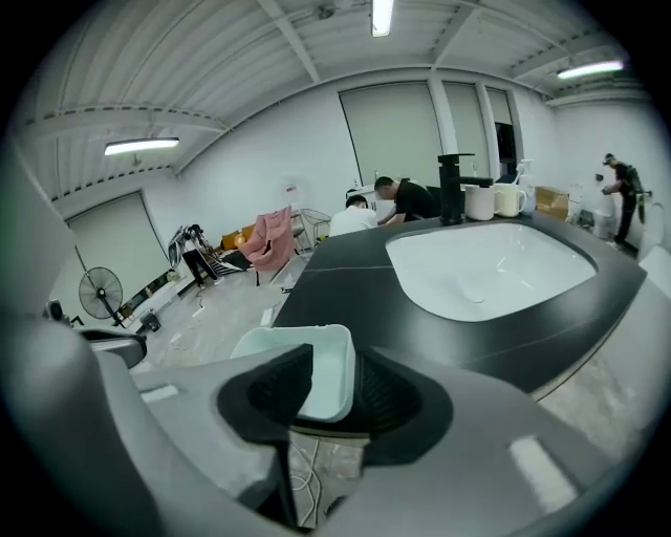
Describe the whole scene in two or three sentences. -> A gripper holds a pale container next to a dark counter with a white sink, a black faucet and two light-colored mugs. Behind it is a white room with ceiling lights, a standing fan and a chair with a pink covering. A few people are in the background, two of them close together behind the counter.
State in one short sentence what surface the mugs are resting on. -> The mugs are on a dark countertop with a sink set into it.
what's the gap in depth from the point at (482, 302) to the point at (348, 256)
Measure in mm. Number only. -> 194
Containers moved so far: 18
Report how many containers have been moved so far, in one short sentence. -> So far, 18 containers have been moved.
Depth estimate for the point at (274, 165), please. Measure in mm. Number only. -> 2437
How far into the scene is the tray seen at (332, 369), counting from the camera in mm? Number only. -> 139
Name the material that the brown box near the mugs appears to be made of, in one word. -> Cardboard
What's the length of the vector from the point at (195, 200) to the tray seen at (332, 369) in mm? Number only. -> 4558
